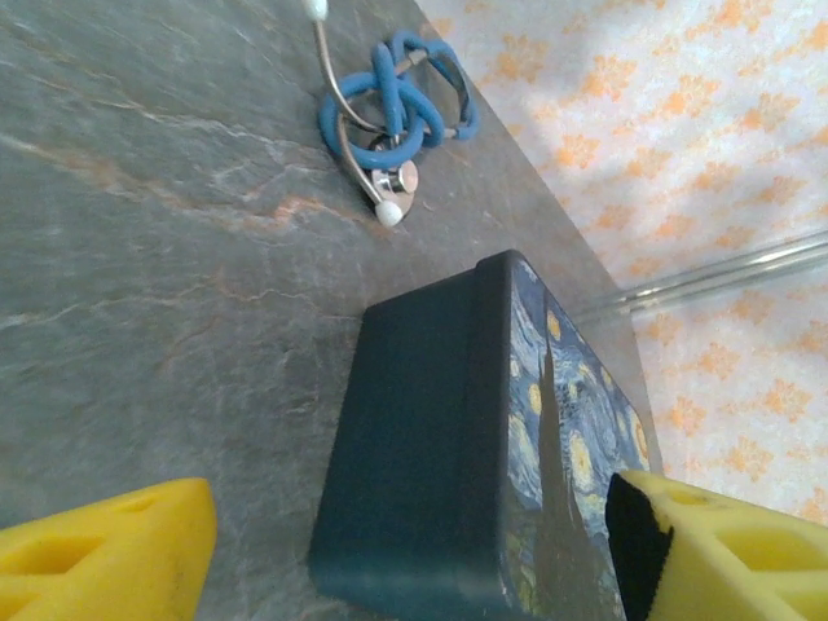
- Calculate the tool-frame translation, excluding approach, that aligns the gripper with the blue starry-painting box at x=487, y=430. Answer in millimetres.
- Move 21 millimetres right and 25 millimetres down.
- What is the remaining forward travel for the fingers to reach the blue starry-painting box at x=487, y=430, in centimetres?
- The blue starry-painting box at x=487, y=430: 5.1 centimetres.
